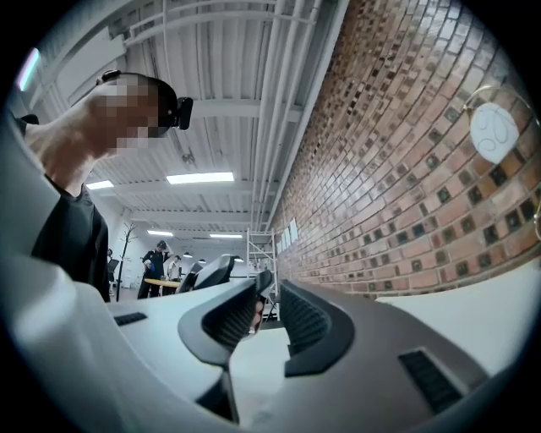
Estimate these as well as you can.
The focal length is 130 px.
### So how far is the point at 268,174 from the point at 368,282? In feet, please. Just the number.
6.7

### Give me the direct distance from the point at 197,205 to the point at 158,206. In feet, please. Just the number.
5.0

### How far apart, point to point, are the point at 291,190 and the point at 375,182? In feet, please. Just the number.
4.5

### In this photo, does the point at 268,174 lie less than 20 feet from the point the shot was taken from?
yep

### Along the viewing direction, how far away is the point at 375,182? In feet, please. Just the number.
1.7

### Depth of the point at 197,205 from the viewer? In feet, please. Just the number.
12.1

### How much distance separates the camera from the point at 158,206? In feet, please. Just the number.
11.6

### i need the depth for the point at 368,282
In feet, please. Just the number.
1.7

